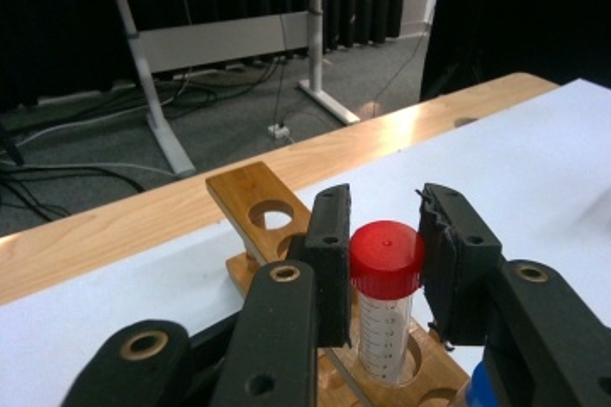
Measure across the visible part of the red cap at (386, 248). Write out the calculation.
Real size ≈ 2.2 cm
Edge pixels: (386, 221), (386, 299)
Size in pixels = 299 − 221 = 78 px
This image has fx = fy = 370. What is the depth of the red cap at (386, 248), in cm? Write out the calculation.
Depth = focal length × real size / size in pixels = 370 × 2.2 / 78 = 10.4 cm
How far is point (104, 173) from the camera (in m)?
1.32
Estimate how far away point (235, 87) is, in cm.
189.7
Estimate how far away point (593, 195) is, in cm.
35.8
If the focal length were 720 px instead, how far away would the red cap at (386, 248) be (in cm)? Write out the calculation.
Depth = focal length × real size / size in pixels = 720 × 2.2 / 78 = 20.3 cm
